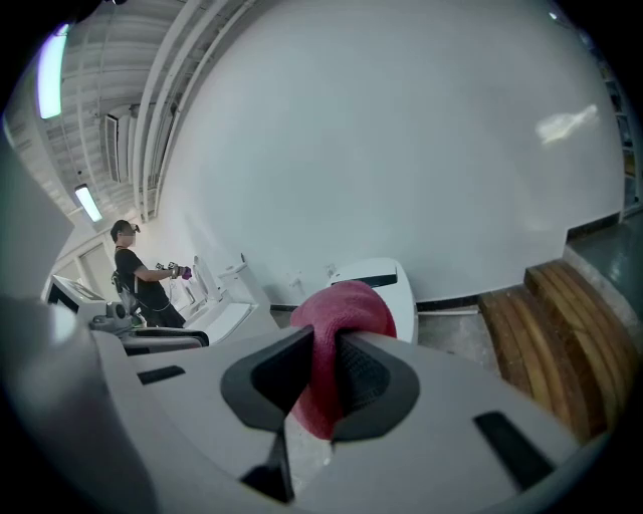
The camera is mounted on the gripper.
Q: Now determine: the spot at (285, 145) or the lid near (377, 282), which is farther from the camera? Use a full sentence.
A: Of the spot at (285, 145) and the lid near (377, 282), the one sitting further away is the spot at (285, 145).
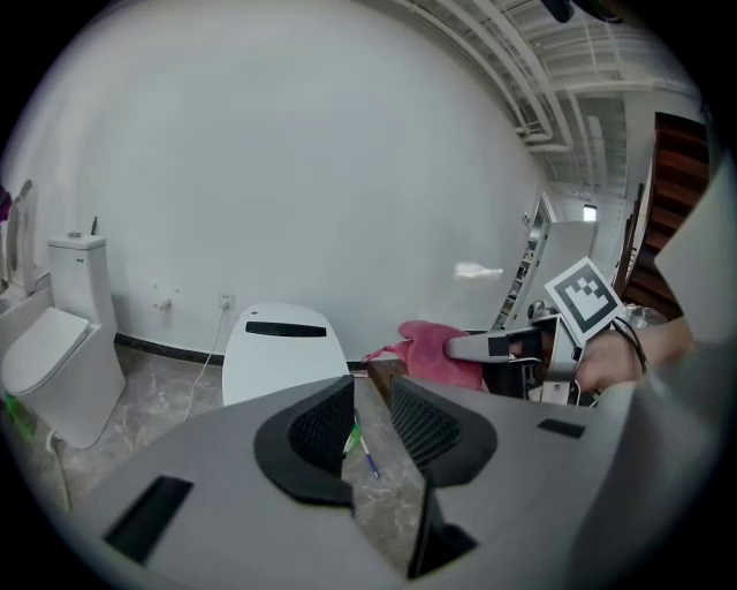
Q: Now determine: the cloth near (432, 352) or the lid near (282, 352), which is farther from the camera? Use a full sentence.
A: Of the cloth near (432, 352) and the lid near (282, 352), the one sitting further away is the lid.
